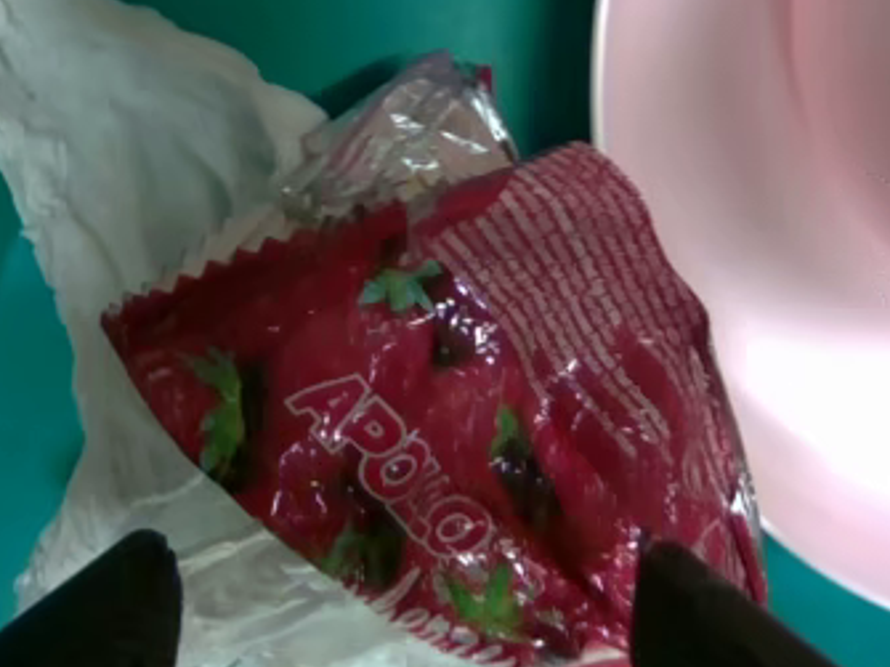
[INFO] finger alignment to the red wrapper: 0.1 in right, 0.8 in up
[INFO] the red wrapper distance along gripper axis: 0.4 in
